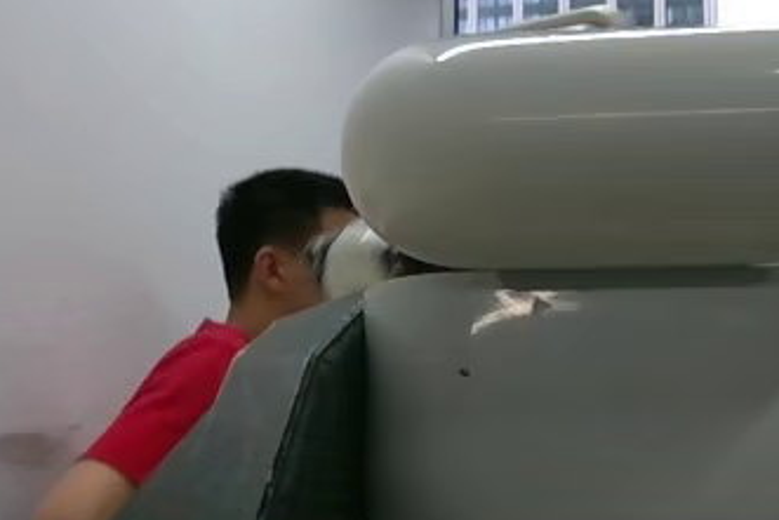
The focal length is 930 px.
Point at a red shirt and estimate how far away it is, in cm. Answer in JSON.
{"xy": [172, 398], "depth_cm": 94.3}
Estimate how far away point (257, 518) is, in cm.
6.0
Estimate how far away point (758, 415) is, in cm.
8.1
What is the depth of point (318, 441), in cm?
7.6
